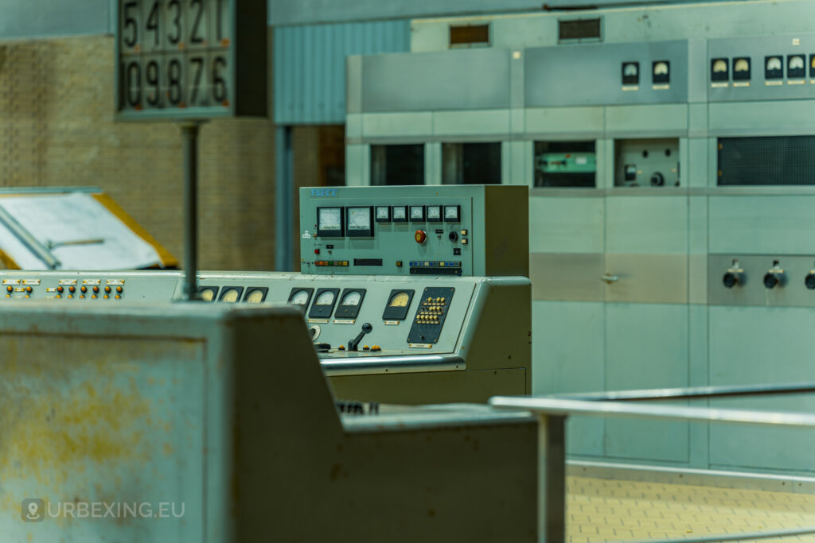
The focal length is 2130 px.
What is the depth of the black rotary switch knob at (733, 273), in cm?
1479.7
